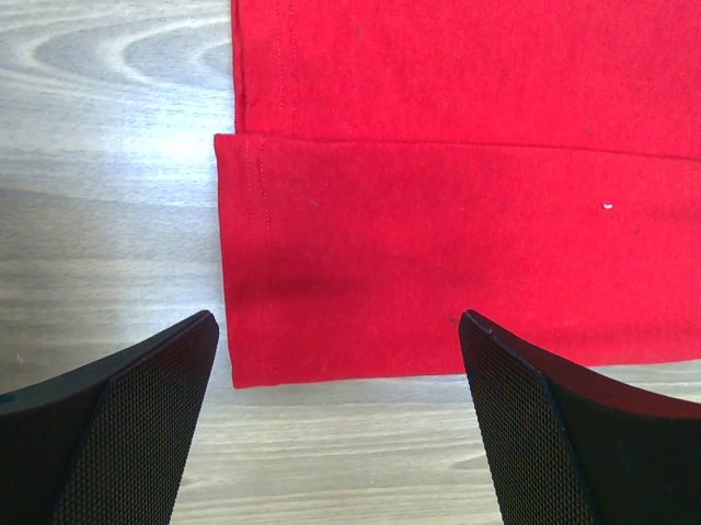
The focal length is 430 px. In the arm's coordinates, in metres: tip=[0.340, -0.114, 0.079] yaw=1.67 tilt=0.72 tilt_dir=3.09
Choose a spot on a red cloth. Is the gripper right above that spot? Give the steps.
Red cloth: at (362, 245)
Spot straight below the gripper: (324, 277)
Gap right in the image ≈ 0.019 m
Gap up in the image ≈ 0.016 m
Image right, in the arm's axes = (cos(yaw), sin(yaw)) = (cos(1.67), sin(1.67)) = (-0.099, 0.995)
Image up, in the arm's axes = (-sin(yaw), cos(yaw)) = (-0.995, -0.099)
Move = gap right × image right + gap up × image up = 0.019 × (-0.099, 0.995) + 0.016 × (-0.995, -0.099) = (-0.018, 0.017) m
Target = tip + move = (0.340, -0.114) + (-0.018, 0.017) = (0.322, -0.097) m
Distance to move = √((-0.018)² + 0.017²) = 0.025 m
Lined up (within 0.02 m)? 0.025 ≥ 0.02, so no
